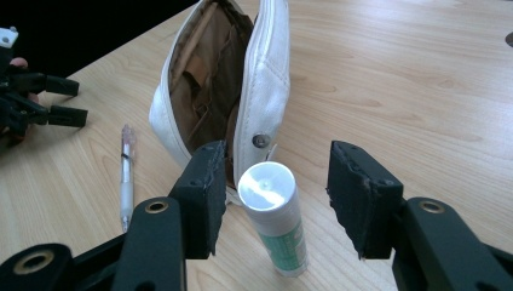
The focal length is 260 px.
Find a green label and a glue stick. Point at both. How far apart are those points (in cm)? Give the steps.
Green label: at (286, 245), depth ~ 13.8 cm
Glue stick: at (267, 189), depth ~ 9.8 cm
Offset across the image ~ 3.8 cm
Depth offset = 13.8 - 9.8 = 4.0 cm
Distance = sqrt(offset across the image**2 + depth offset**2) = sqrt(3.8**2 + 4.0**2) = 5.5 cm
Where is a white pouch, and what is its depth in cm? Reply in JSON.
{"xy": [222, 96], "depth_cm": 26.7}
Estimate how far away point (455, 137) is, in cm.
21.8
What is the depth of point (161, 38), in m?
0.485
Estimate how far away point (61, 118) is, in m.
0.320
